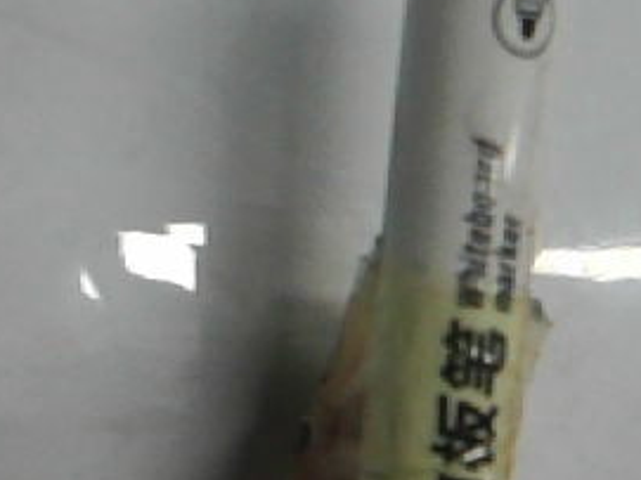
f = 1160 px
**The white whiteboard marker at (481,178) — depth in cm?**
9.5 centimeters

**How far away does the surface at (41,81) sit from the point where this was shot in cm?**
12.8 centimeters

**From this vantage point, how far off is the surface at (538,464) in cm?**
15.2 centimeters

**Would the surface at (559,339) be more than 9 centimeters from the camera in this shot?**
yes

**Check whether the distance from the camera to the surface at (152,5) exceeds 8.5 centimeters.**
yes

**the depth at the surface at (147,20) in cm?**
13.1 centimeters

**From the camera, how far is the surface at (83,431) in cm?**
13.3 centimeters

